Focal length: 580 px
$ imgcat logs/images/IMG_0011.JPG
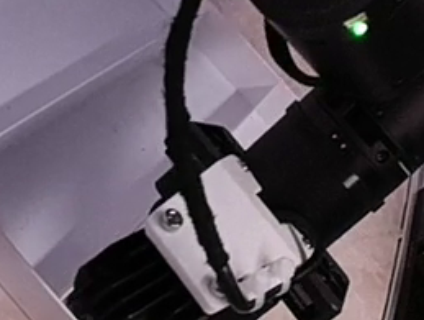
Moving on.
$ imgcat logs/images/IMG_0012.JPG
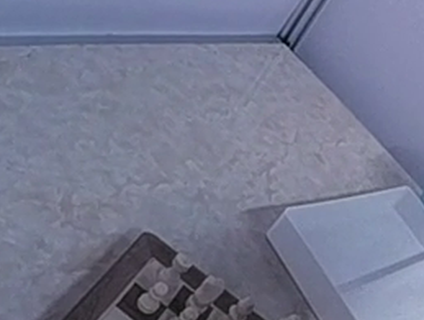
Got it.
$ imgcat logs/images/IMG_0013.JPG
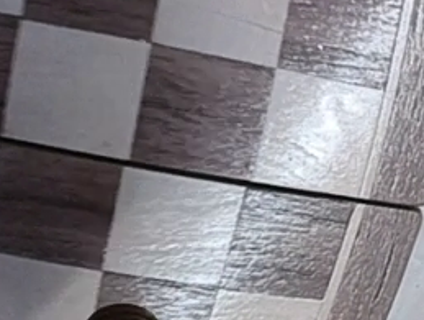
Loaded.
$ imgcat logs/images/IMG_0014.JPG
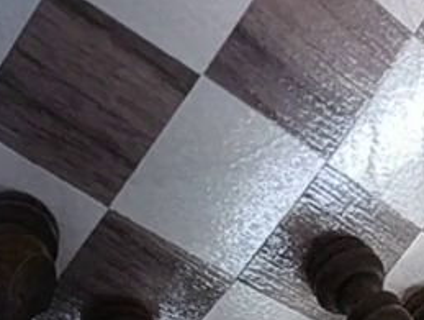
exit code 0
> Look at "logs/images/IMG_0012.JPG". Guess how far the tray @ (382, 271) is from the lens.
approx. 64.4 centimeters
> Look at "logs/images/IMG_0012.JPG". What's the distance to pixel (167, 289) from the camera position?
approx. 41.7 centimeters
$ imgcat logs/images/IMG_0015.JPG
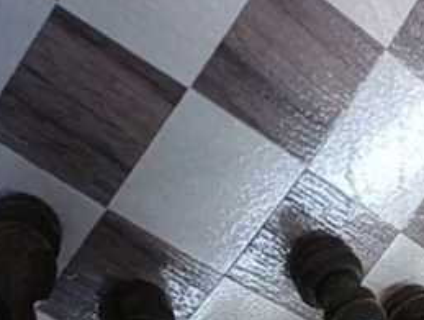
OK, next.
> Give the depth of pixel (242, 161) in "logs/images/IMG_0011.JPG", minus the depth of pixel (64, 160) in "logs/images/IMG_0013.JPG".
9.9 centimeters
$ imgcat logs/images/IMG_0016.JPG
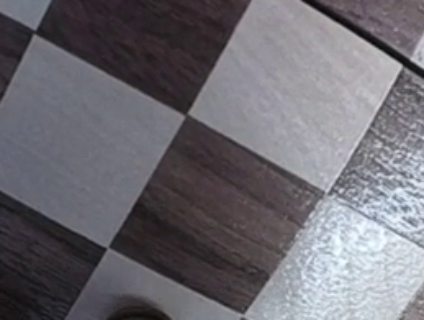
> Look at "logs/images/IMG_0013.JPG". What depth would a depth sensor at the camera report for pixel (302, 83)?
approx. 14.0 centimeters
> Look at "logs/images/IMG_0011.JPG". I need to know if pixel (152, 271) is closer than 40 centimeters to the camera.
yes
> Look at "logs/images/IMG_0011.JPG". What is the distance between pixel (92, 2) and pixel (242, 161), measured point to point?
approx. 23.7 centimeters
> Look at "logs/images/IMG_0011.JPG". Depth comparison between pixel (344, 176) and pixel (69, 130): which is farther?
pixel (69, 130)
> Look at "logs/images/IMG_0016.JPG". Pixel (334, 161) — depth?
approx. 10.7 centimeters
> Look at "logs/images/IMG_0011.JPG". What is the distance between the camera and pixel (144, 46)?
approx. 42.3 centimeters
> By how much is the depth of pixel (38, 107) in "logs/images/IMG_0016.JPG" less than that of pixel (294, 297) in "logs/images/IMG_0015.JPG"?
3.2 centimeters
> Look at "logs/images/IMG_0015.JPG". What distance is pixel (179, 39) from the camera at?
approx. 11.0 centimeters
